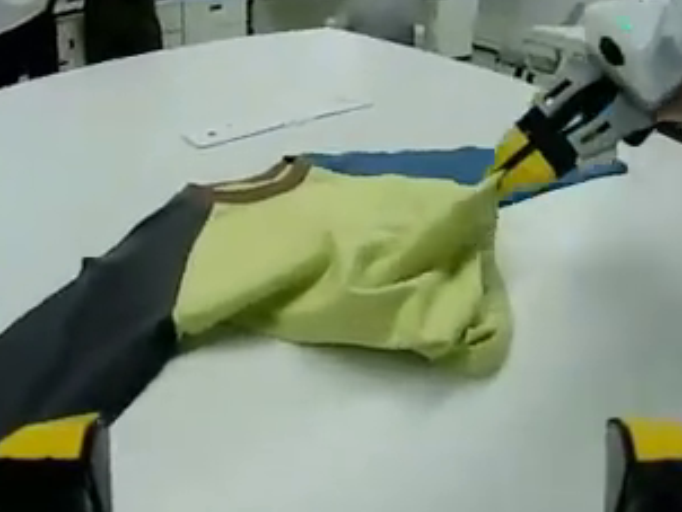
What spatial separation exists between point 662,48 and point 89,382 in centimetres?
40.3

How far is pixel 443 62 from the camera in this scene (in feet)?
3.336

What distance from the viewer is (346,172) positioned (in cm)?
49.4

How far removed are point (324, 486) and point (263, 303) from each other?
0.130 meters

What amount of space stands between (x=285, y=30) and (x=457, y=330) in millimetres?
2928

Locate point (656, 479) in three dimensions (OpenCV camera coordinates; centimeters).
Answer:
(6.4, 4.7, 7.4)

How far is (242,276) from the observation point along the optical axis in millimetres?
316

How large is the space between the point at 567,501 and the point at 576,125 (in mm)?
250

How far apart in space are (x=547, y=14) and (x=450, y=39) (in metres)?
1.162

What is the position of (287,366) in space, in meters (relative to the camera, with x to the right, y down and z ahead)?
(-0.033, 0.068, 0.287)

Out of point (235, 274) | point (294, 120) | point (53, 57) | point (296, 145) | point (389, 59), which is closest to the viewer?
point (235, 274)

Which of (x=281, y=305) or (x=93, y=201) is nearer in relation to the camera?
(x=281, y=305)

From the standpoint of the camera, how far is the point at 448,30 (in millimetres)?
4238

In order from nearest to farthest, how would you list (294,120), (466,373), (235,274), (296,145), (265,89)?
(466,373)
(235,274)
(296,145)
(294,120)
(265,89)

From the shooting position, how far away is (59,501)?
6.8cm

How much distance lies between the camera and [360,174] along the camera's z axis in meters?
0.494

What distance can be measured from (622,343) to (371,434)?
202mm

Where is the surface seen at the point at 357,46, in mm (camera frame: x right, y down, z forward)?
(40, -518, 1097)

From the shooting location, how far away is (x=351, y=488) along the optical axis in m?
0.221

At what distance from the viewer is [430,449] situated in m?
0.241

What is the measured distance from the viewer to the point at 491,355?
11.36 inches

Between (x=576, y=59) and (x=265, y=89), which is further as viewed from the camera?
(x=265, y=89)
